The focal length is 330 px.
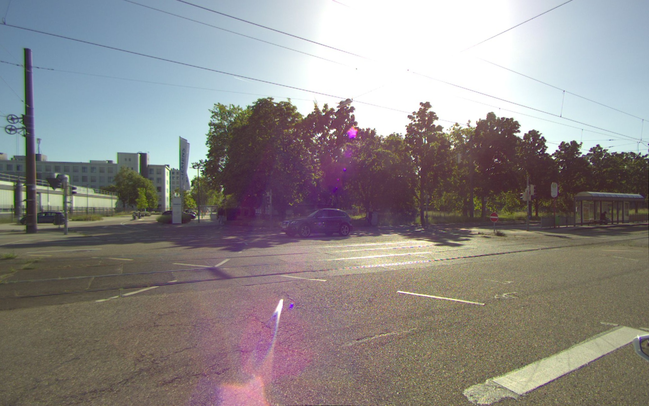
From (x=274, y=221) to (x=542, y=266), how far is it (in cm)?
2423

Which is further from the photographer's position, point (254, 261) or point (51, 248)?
point (51, 248)

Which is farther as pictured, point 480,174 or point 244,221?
point 480,174

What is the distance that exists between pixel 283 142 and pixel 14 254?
24.3 metres

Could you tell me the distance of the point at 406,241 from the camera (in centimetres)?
1469

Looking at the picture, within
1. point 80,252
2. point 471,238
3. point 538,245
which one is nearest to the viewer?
point 80,252

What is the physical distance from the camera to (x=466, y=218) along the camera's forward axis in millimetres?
41071

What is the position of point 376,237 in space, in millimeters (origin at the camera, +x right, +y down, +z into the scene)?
(2394, 1514, 16248)

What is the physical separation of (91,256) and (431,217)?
3554 centimetres

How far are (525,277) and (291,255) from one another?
602 cm

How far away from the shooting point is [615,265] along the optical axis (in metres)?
8.82

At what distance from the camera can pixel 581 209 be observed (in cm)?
3061

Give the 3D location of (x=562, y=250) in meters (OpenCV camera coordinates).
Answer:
(8.39, 1.52, 11.83)

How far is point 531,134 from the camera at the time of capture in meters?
51.6

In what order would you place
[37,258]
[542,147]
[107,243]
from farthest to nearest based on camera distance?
[542,147] > [107,243] > [37,258]

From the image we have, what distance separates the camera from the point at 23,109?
20.7 meters

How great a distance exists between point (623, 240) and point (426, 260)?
12096 millimetres

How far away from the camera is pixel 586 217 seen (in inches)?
1225

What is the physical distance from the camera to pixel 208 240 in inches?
579

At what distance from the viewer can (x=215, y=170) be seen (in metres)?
45.1

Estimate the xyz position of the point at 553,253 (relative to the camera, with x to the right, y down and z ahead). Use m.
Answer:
(7.48, 1.53, 10.97)

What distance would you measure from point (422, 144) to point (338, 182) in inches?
506

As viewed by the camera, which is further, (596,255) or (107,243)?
(107,243)
